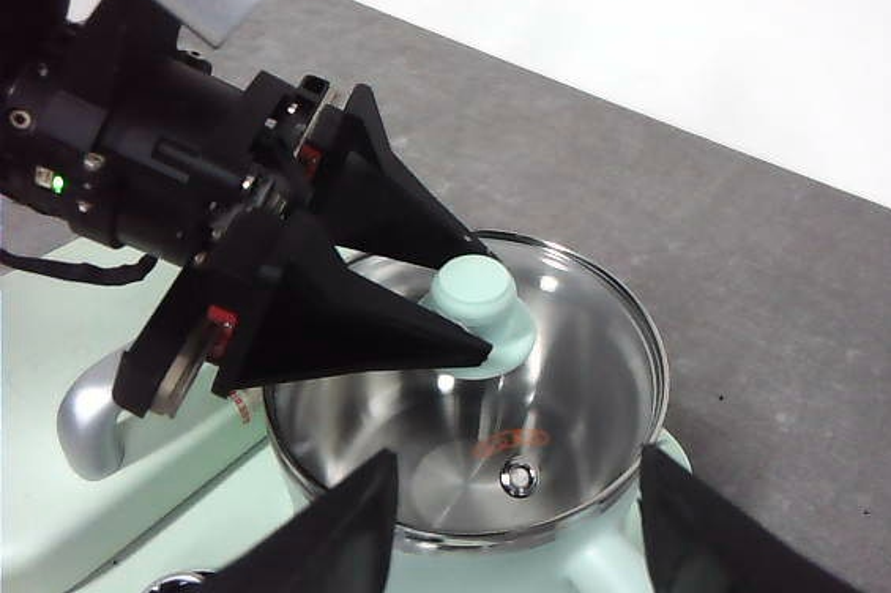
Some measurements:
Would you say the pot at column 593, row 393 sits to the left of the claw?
no
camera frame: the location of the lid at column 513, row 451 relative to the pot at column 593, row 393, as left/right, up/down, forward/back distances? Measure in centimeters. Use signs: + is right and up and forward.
(-3.5, -2.5, +0.0)
